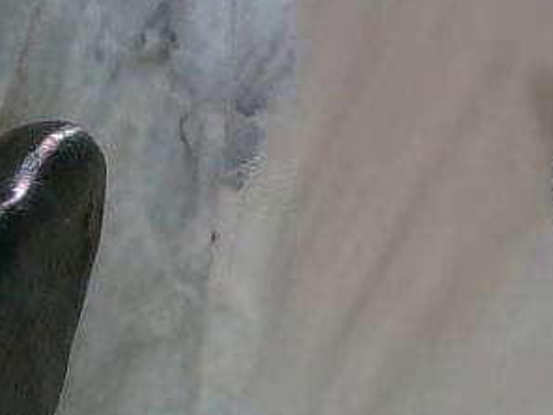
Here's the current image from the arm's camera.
Q: If you measured straight from the spot at 12,57 to the spot at 210,174 with a ruler, what would you get? Reply in plain English.
A: As the crow flies, the spot at 12,57 to the spot at 210,174 is 342 millimeters.
Q: How much distance separates the camera from the spot at 210,174? Reply in plain English.
A: In this image, the depth of the spot at 210,174 is roughly 943 millimeters.
Q: Is the spot at 62,2 at less than 600 millimeters from the camera? Reply YES or NO.
A: NO
Q: The spot at 60,94 is how far from the spot at 28,88? Reply in plain English.
A: The 3D distance between the spot at 28,88 and the spot at 60,94 comes to 45 millimeters.
